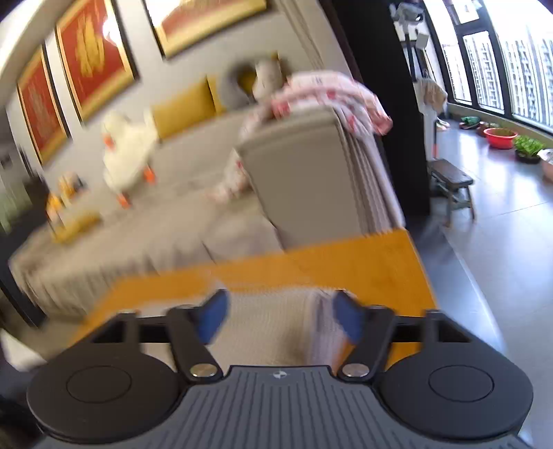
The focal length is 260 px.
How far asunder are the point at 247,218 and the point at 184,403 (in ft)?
2.02

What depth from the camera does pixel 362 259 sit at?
272 mm

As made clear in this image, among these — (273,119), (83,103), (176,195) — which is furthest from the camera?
(83,103)

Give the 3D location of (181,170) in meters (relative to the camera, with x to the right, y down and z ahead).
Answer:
(-0.504, -0.327, 1.234)

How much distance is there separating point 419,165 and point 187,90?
48.48 inches

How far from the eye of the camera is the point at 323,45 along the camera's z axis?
2.360 ft

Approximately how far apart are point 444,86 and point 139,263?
3882mm

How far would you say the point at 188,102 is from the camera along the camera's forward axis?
1188mm

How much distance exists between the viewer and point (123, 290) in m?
0.40

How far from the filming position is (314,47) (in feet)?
2.45

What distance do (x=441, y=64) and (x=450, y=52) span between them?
353mm

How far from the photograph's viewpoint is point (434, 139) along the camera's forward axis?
1.15 meters

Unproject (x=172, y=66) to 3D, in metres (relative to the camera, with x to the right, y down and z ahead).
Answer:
(-0.612, -0.960, 1.158)

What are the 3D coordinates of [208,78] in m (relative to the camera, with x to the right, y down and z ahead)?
(-0.376, -0.824, 1.146)

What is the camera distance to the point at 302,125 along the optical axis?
49.7cm

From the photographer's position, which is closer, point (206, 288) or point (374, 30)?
point (206, 288)

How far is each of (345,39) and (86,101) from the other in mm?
1761

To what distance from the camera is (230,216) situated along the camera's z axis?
27.29 inches

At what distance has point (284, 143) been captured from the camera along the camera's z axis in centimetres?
51.8

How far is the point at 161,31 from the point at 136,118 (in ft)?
1.94

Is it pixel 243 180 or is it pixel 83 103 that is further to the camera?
pixel 83 103

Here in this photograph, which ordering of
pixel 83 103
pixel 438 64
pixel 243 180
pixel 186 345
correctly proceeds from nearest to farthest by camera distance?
pixel 186 345, pixel 243 180, pixel 83 103, pixel 438 64

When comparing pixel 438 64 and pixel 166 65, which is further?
pixel 438 64
